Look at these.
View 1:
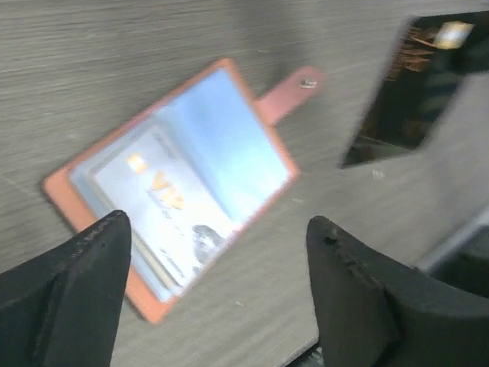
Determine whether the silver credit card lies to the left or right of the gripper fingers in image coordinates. left
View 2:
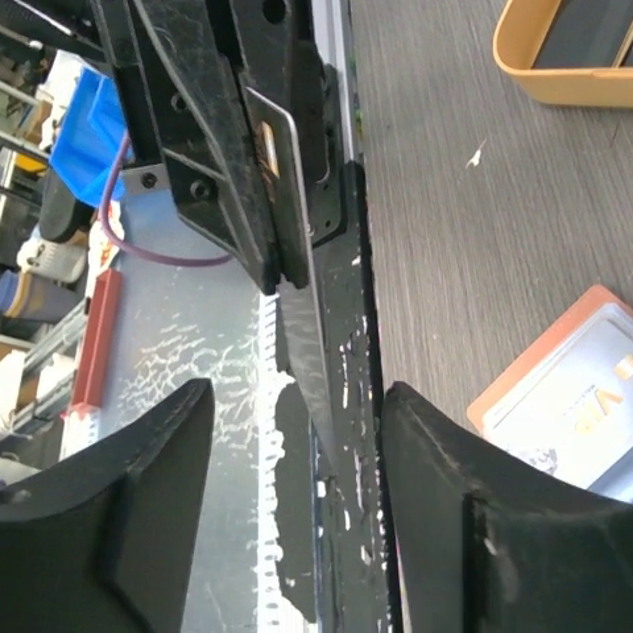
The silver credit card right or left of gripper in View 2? right
